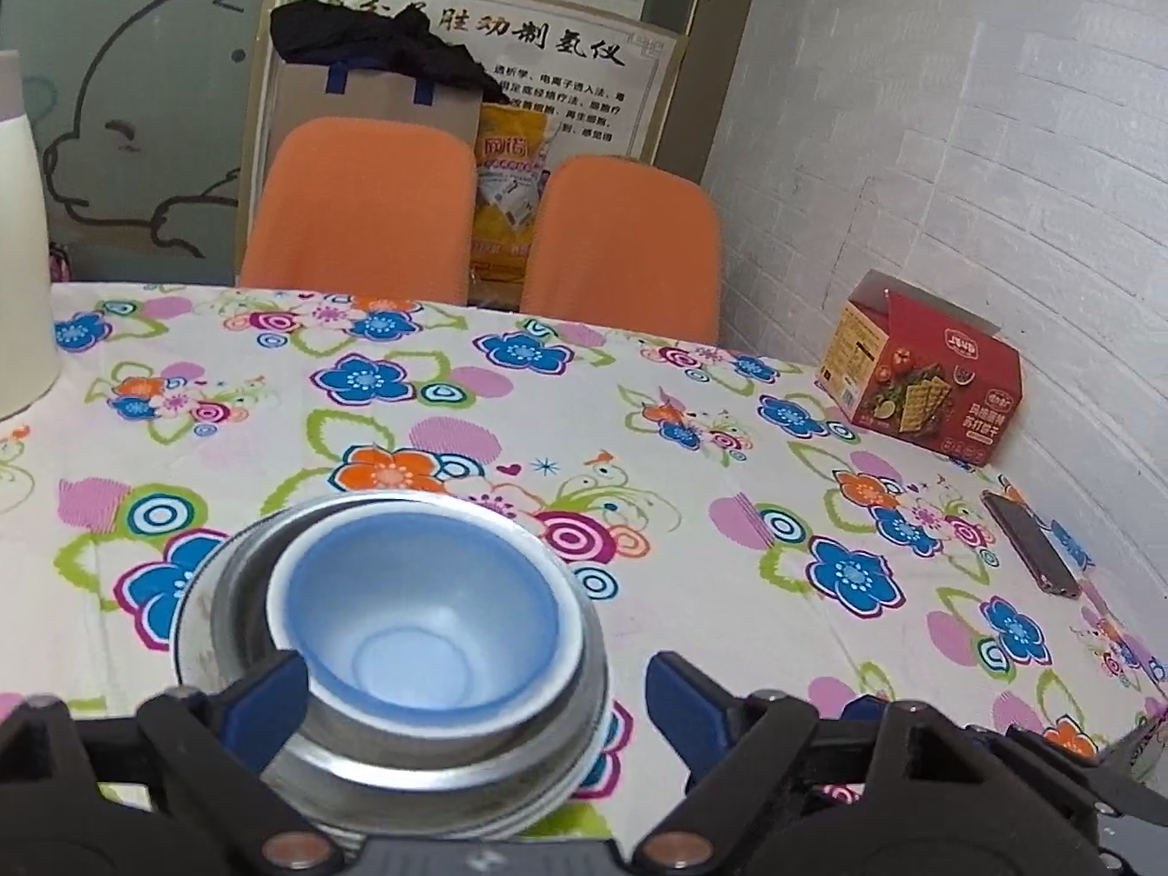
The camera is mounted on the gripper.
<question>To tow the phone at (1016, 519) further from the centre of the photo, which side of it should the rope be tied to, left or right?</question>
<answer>right</answer>
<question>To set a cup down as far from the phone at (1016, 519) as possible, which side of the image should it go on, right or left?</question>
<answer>left</answer>
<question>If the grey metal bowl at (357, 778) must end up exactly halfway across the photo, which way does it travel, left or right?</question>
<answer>right</answer>
